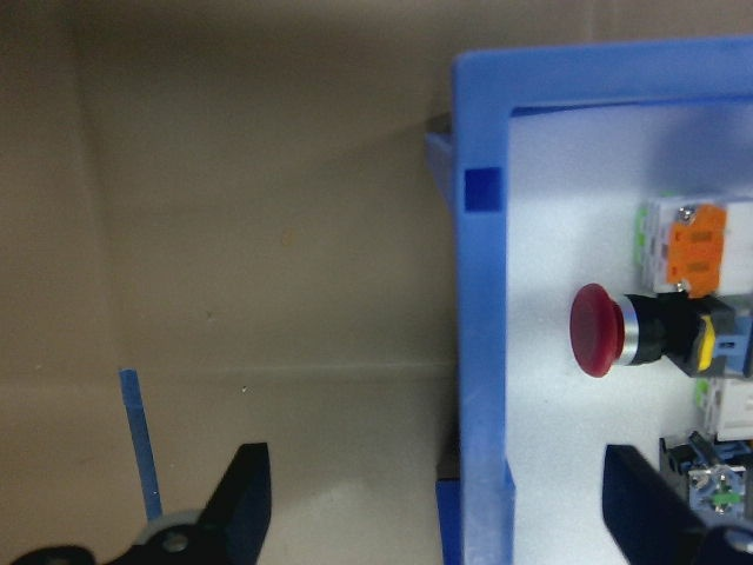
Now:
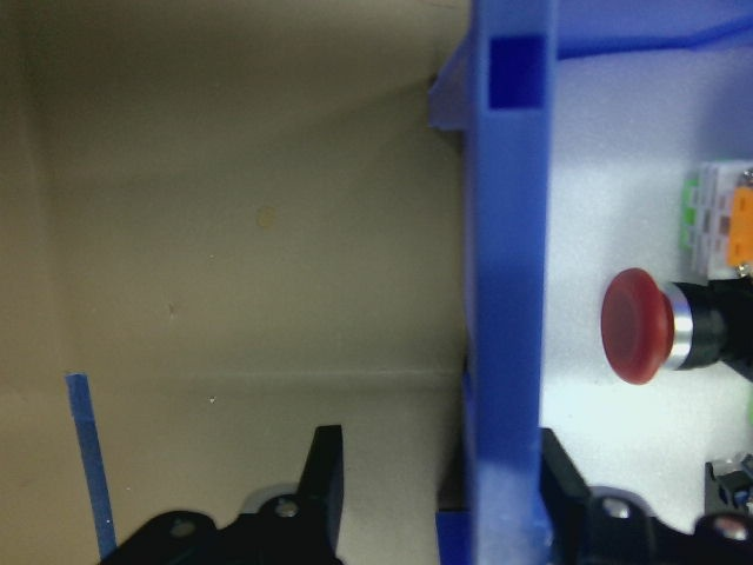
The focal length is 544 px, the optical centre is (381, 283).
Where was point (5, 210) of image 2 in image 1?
[65, 233]
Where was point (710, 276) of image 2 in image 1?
[655, 289]
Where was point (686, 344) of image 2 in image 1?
[633, 346]
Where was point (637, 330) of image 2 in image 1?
[594, 335]
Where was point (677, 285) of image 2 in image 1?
[628, 297]
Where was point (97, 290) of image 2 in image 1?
[145, 299]
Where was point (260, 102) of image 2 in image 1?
[283, 142]
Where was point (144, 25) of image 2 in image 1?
[183, 77]
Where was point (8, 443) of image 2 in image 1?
[69, 429]
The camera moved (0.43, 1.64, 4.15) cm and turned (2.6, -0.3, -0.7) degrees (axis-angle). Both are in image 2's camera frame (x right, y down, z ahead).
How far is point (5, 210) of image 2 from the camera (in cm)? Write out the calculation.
Same point in image 1: (65, 233)
Lens distortion: small
With the camera's turn undone = (65, 233) rotated by (-2.6, 0.3, 0.7) degrees = (70, 254)
Shift in x = 70 - 5 = 65 px
Pixels from centre = 70 - 381 = -311 px
Depth = (focal length · move right - pixels from centre · move ahead) / shift = (544 · 0.43 - (-311) · 4.15) / 65 = (233.92 - (-1290.65)) / 65 = 1524.57 / 65 = 23.5 cm
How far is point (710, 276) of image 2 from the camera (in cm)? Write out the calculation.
Same point in image 1: (655, 289)
Lens distortion: small
With the camera's turn undone = (655, 289) rotated by (-2.6, 0.3, 0.7) degrees = (659, 317)
Shift in x = 659 - 710 = -51 px
Pixels from centre = 659 - 381 = 278 px
Depth = (focal length · move right - pixels from centre · move ahead) / shift = (544 · 0.43 - 278 · 4.15) / (-51) = (233.92 - 1153.7) / (-51) = -919.78 / (-51) = 18.0 cm
